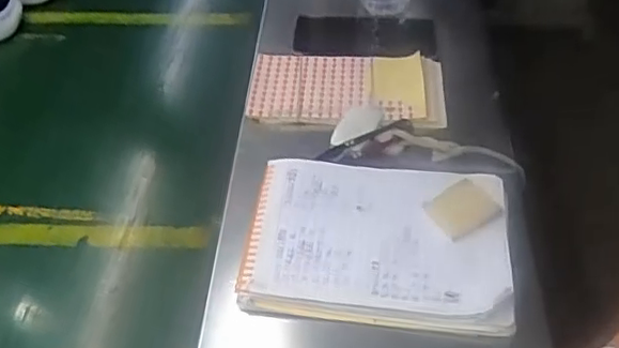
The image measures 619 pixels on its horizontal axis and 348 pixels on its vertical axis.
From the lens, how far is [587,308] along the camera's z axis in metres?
1.42

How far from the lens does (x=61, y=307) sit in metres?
0.56

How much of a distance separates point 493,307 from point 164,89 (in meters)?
0.56

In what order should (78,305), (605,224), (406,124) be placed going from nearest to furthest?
(78,305) → (406,124) → (605,224)

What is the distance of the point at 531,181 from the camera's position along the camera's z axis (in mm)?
1408

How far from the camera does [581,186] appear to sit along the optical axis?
1.49m

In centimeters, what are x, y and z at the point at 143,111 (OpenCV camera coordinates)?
(-22.7, -8.5, 89.5)

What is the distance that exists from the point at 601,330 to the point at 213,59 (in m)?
1.05

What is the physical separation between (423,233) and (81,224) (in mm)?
313

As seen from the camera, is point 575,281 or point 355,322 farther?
point 575,281

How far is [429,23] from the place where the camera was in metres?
0.75

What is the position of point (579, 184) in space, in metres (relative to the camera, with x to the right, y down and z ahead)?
(0.616, 0.024, 1.492)

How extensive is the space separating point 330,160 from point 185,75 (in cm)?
34.5

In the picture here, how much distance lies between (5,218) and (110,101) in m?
0.29

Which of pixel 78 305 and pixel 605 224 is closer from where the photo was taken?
pixel 78 305

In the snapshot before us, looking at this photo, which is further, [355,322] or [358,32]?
[358,32]

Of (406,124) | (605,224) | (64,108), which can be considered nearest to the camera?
(406,124)

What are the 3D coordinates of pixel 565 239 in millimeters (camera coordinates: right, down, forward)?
(557, 142, 1427)

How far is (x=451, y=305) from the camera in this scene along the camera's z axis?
1.629ft

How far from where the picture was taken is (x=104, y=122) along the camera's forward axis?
0.89 metres

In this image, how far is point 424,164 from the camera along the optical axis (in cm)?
61.5

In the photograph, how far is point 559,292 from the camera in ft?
4.52

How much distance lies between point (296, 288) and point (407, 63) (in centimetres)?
29.6
